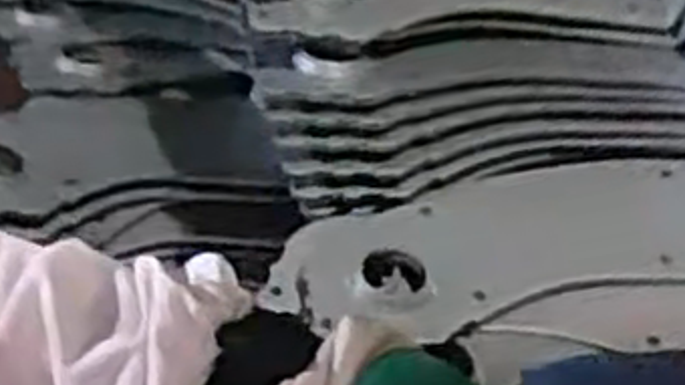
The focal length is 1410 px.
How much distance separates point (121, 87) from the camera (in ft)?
1.981

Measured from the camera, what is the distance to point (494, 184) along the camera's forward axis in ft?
1.625

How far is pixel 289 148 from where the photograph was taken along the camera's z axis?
18.62 inches

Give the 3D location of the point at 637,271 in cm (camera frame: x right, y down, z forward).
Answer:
(9.8, 2.6, 47.2)

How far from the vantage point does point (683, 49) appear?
1.737 feet

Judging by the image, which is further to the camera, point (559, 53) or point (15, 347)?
point (559, 53)

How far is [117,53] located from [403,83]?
200 millimetres

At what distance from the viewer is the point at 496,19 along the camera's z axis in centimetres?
51.1

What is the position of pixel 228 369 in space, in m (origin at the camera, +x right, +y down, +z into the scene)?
(-0.027, 0.042, 0.328)

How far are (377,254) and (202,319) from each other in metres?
0.137

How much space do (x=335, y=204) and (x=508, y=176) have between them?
6.4 cm

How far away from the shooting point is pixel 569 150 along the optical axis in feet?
1.677

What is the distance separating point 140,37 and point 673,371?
0.374m

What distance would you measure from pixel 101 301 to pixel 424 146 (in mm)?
176

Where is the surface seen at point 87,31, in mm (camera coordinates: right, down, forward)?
(-117, -74, 649)

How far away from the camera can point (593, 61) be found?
52.2cm

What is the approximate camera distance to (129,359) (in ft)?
1.063

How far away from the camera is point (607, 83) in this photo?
1.699ft
